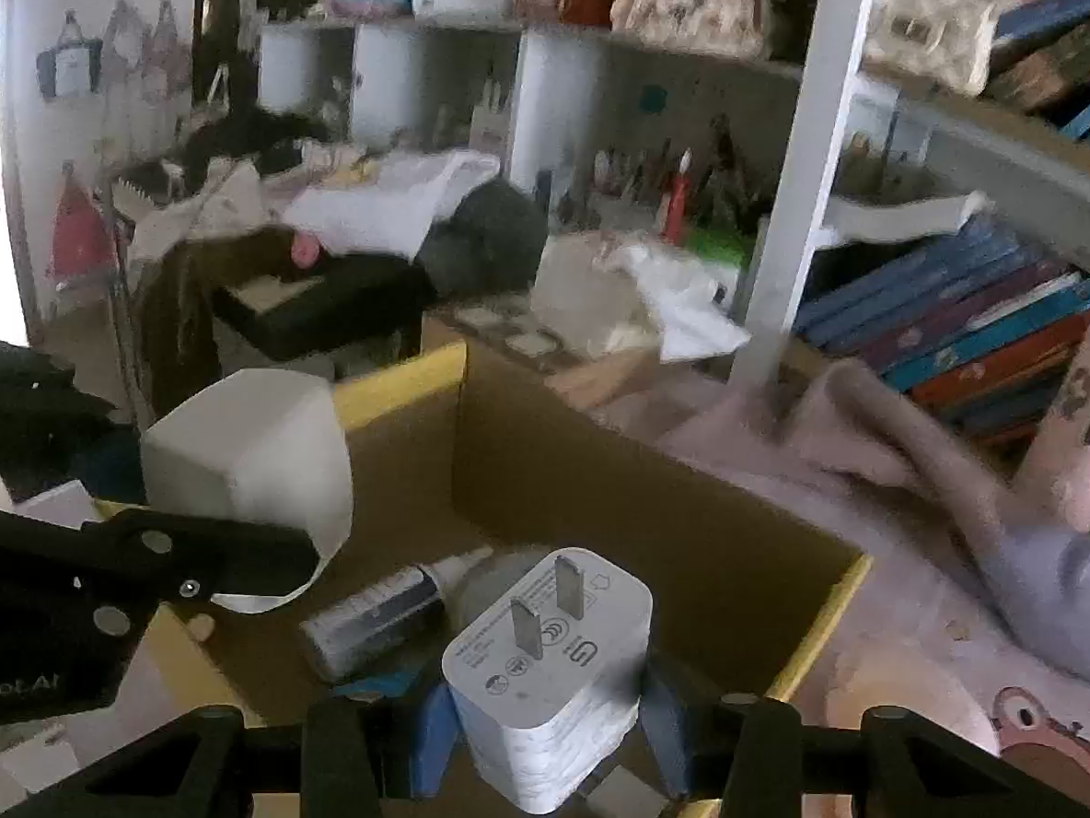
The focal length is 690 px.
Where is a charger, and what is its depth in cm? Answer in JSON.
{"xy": [543, 674], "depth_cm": 12.0}
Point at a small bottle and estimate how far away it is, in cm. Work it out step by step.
Pixel: (389, 613)
Opposite edges: (386, 578), (416, 633)
Size in the image = sqrt((416 - 386)**2 + (633 - 578)**2) = 63 px
Actual size ~ 3.1 cm
Depth = focal length * actual size / size in the image = 690 * 3.1 / 63 = 34.0 cm
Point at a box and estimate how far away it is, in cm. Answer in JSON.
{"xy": [467, 454], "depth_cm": 40.8}
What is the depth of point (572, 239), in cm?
52.2
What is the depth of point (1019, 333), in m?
0.50
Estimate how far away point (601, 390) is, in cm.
57.1
